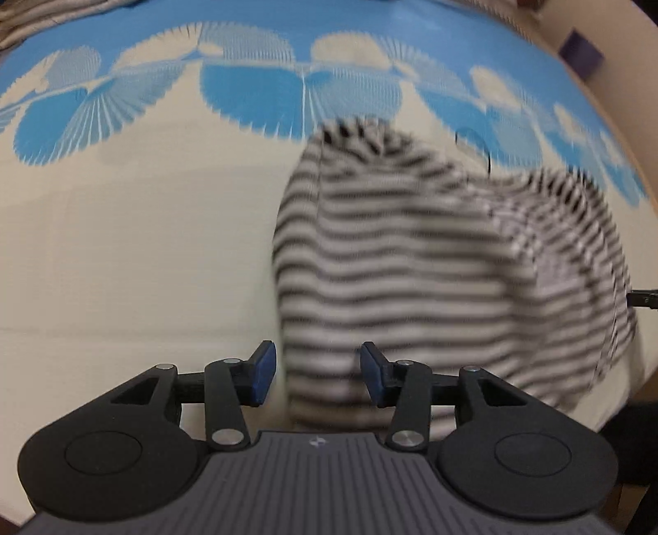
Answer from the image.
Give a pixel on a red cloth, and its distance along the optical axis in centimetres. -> I don't see a red cloth.
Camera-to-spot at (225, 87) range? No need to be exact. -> 26 centimeters or so.
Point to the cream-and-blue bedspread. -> (136, 246)
